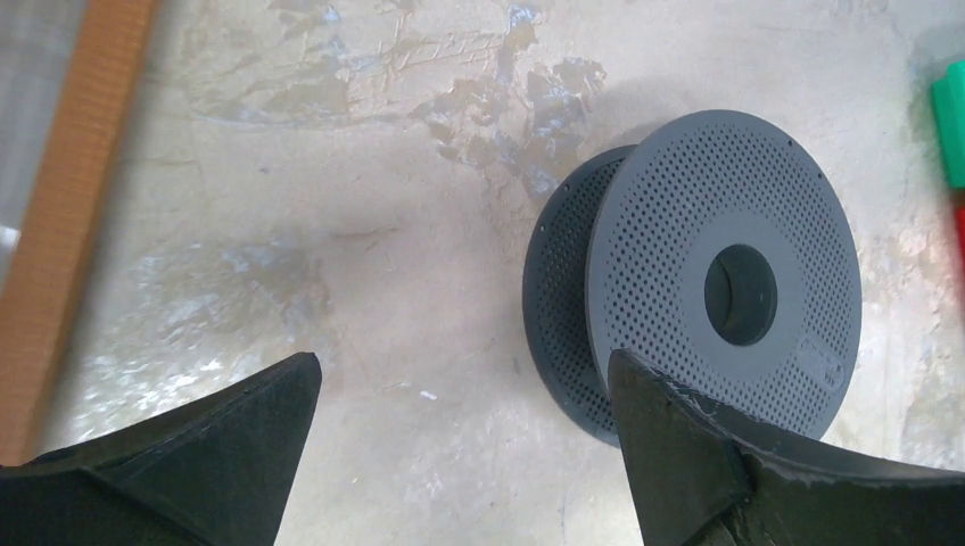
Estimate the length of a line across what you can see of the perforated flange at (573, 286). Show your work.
Actual size ≈ 14.8 cm
Opposite edges: (567, 413), (580, 166)
Apparent size = √((580 − 567)² + (413 − 166)²) = 247 px
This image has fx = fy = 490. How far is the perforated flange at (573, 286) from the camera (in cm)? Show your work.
Depth = focal length × actual size ÷ apparent size = 490 × 14.8 ÷ 247 = 29.4 cm
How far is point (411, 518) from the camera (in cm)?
25.3
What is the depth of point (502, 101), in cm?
28.3
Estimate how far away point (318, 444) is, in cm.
23.6
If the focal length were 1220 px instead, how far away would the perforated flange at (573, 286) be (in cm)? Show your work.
Depth = focal length × actual size ÷ apparent size = 1220 × 14.8 ÷ 247 = 73.1 cm
